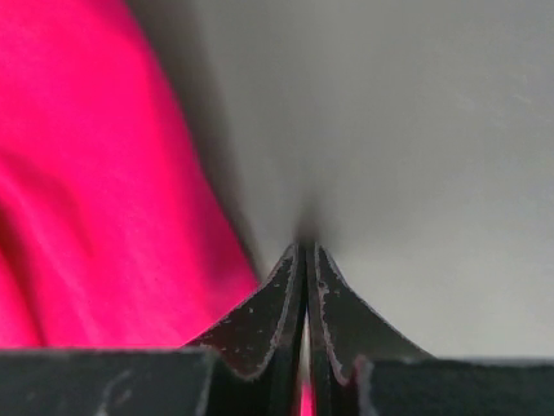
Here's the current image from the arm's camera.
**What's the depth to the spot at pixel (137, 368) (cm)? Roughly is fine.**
3 centimeters or so.

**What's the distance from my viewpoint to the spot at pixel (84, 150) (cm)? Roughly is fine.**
Estimated at 13 centimeters.

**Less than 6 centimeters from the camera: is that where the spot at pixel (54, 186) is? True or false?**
false

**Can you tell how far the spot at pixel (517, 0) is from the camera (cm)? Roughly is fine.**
I'd estimate 10 centimeters.

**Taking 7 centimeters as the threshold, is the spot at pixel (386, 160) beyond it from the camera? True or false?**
true

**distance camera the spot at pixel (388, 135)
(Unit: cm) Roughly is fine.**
Roughly 12 centimeters.

